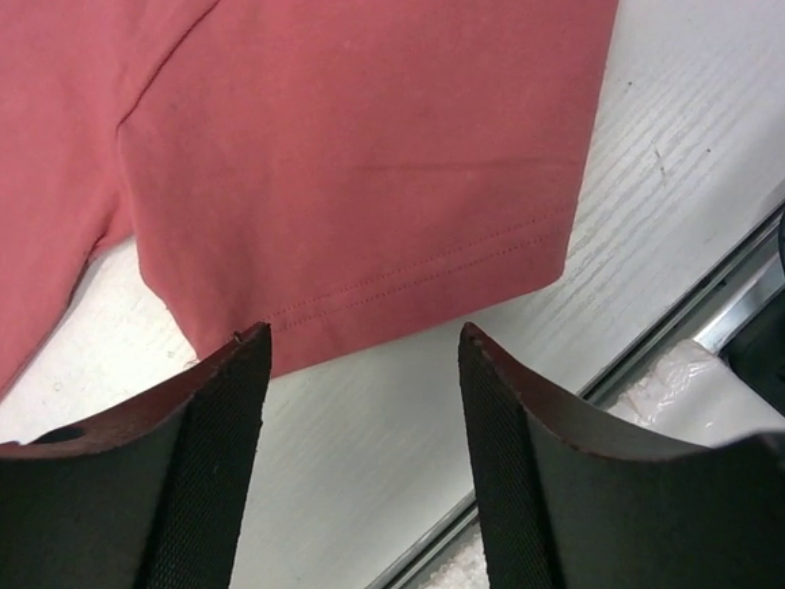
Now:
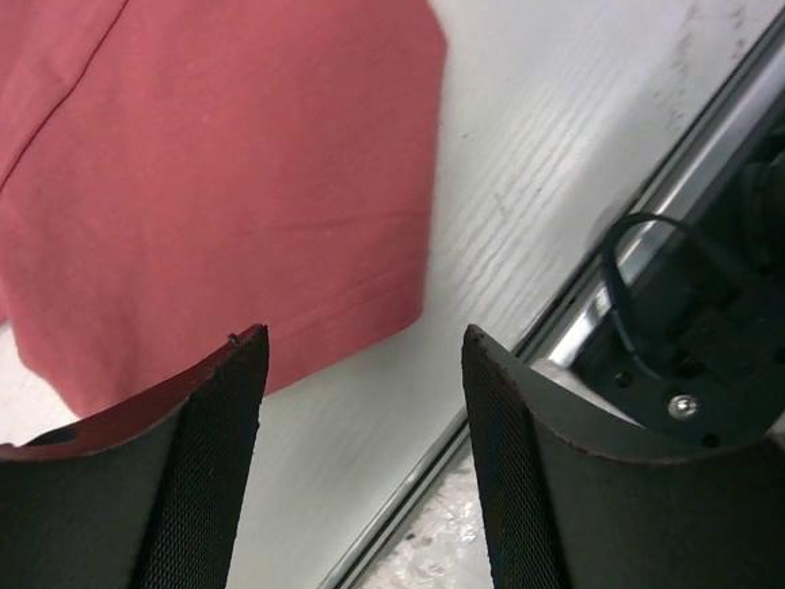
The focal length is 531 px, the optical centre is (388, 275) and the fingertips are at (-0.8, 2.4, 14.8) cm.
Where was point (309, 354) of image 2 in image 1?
[434, 305]
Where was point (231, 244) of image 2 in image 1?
[360, 180]
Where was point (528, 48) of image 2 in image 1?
out of view
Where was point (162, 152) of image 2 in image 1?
[298, 76]
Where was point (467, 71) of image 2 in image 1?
[644, 7]
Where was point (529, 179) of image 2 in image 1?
[698, 138]
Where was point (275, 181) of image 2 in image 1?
[416, 115]
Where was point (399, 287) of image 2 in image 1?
[542, 240]
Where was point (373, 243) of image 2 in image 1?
[517, 191]
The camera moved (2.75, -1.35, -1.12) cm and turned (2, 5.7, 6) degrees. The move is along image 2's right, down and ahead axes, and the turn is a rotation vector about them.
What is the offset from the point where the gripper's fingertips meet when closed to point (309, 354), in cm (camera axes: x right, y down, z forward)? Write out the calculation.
In image 1: (434, 305)
Lens distortion: small
With the camera's turn undone = (434, 305) rotated by (-2, -5.7, -6) degrees = (385, 321)
Disparity in x = 385 - 309 = 76 px
Pixels from centre = 385 - 388 = -3 px
Depth = (focal length * move right - pixels from centre * move ahead) / disparity = (531 * 2.75 - (-3) * (-1.12)) / 76 = (1460.25 - 3.36) / 76 = 1456.89 / 76 = 19.2 cm
Right of the camera = (x - centre x) * depth / focal length = (309 - 388) * 19.2 / 531 = -2.9 cm
Down from the camera = (y - centre y) * depth / focal length = (354 - 275) * 19.2 / 531 = 2.9 cm
Offset = (right, down, depth) - fingertips = (-2.9, 2.9, 19.2) - (-0.8, 2.4, 14.8) = (-2.1, 0.5, 4.4) cm
Is that point where the fingertips would close? no
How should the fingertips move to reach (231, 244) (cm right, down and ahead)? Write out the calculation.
In image 1: (360, 180)
Lens distortion: small
With the camera's turn undone = (360, 180) rotated by (-2, -5.7, -6) degrees = (298, 204)
Disparity in x = 298 - 231 = 67 px
Pixels from centre = 298 - 388 = -90 px
Depth = (focal length * move right - pixels from centre * move ahead) / disparity = (531 * 2.75 - (-90) * (-1.12)) / 67 = (1460.25 - 100.8) / 67 = 1359.45 / 67 = 20.3 cm
Right of the camera = (x - centre x) * depth / focal length = (231 - 388) * 20.3 / 531 = -6.0 cm
Down from the camera = (y - centre y) * depth / focal length = (244 - 275) * 20.3 / 531 = -1.2 cm
Offset = (right, down, depth) - fingertips = (-6.0, -1.2, 20.3) - (-0.8, 2.4, 14.8) = (-5.2, -3.6, 5.5) cm
Is that point where the fingertips would close? no
